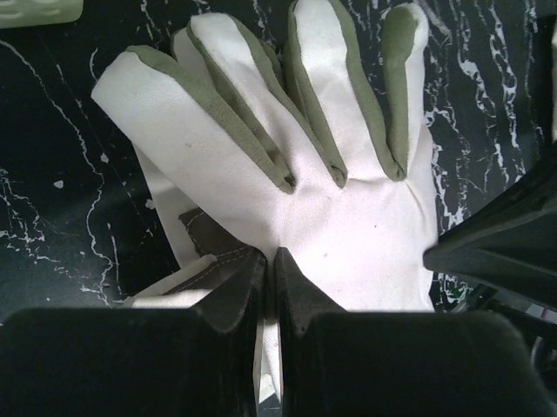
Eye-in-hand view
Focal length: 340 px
(1) How far away from the viewer does the surface at x=493, y=344 sit?
(A) 0.03 meters (B) 0.08 meters (C) 0.05 meters (D) 0.02 meters
Solution: (A) 0.03 meters
(2) How far away from the viewer does the surface at x=501, y=253 sit?
(A) 0.18 meters (B) 0.12 meters (C) 0.26 meters
Solution: (A) 0.18 meters
(3) How far away from the viewer does the surface at x=181, y=328 sit?
(A) 0.03 meters (B) 0.07 meters
Solution: (A) 0.03 meters
(4) How far away from the viewer does the surface at x=141, y=281 sit?
(A) 0.32 meters (B) 0.21 meters (C) 0.51 meters
Solution: (B) 0.21 meters
(5) How far away from the viewer does the surface at x=191, y=248 sit?
(A) 0.41 meters (B) 0.22 meters
Solution: (B) 0.22 meters
